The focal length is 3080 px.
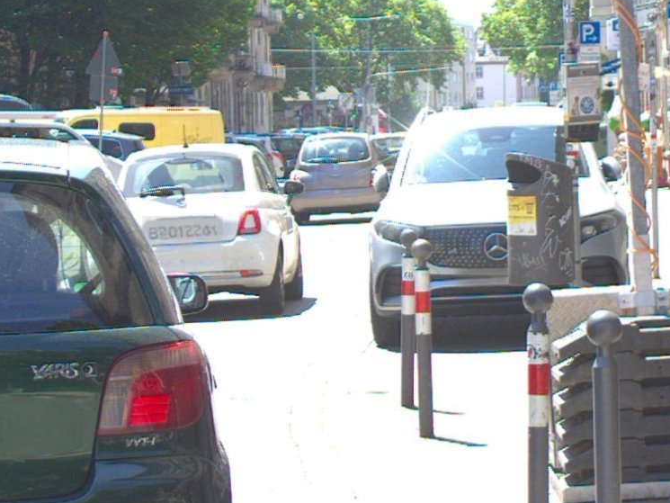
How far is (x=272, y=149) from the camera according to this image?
169 feet

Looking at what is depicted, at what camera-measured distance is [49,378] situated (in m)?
7.01

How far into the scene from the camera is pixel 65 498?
7.01 metres

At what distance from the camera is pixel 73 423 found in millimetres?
7058
